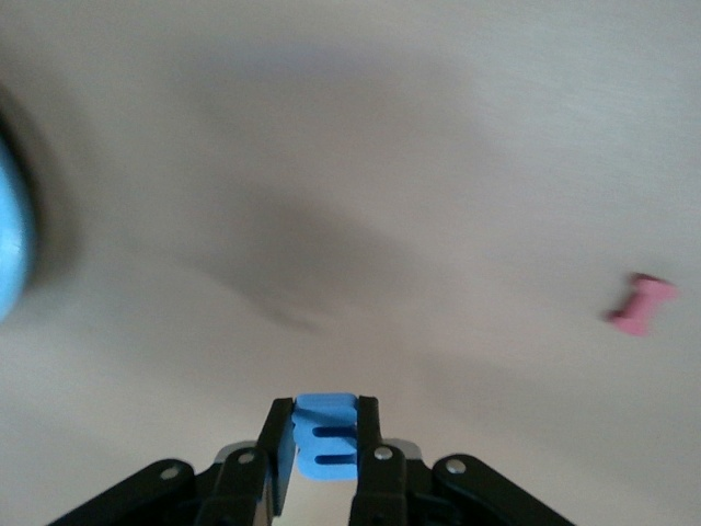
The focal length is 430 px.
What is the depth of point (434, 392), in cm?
25.8
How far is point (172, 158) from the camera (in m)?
0.226
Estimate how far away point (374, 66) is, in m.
0.193
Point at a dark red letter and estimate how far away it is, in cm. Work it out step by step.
Pixel: (640, 305)
Edges: (623, 331), (656, 278)
Apparent size = √((656 − 623)² + (331 − 278)²) = 62 px
True size ≈ 3.2 cm
Distance = focal length × true size / apparent size = 430 × 3.2 / 62 = 22.2 cm
